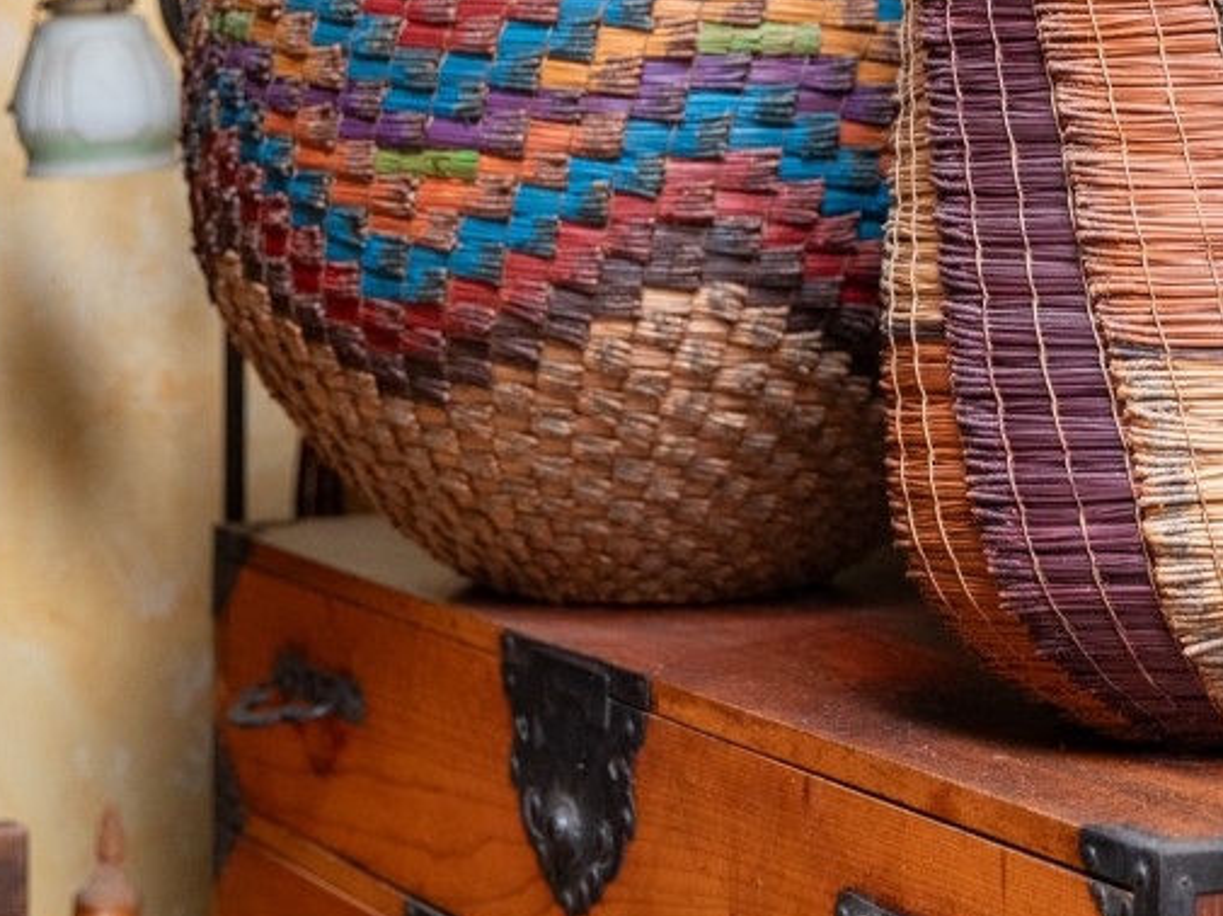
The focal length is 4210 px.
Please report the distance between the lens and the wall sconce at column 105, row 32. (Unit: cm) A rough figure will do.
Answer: 243 centimetres.
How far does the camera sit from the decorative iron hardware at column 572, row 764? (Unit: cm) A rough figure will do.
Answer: 210 centimetres from the camera.
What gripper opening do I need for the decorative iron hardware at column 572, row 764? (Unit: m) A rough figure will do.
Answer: About 0.06 metres across.
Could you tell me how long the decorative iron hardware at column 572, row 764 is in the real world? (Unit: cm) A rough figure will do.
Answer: Somewhere around 13 centimetres.
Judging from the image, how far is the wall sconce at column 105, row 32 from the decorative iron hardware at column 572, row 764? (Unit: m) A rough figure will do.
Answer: Best guess: 0.59 metres.
